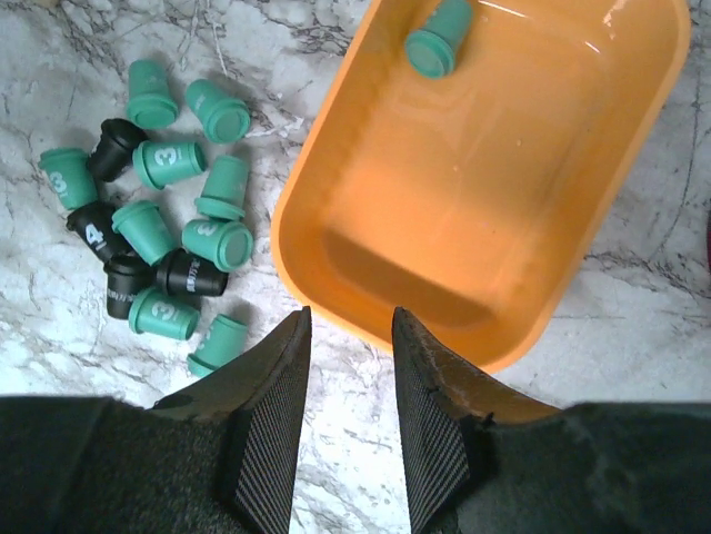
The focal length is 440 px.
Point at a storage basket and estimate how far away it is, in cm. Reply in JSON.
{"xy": [500, 179], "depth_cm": 29.2}
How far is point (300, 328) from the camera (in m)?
0.122
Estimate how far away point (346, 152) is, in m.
0.299
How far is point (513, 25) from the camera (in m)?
0.288
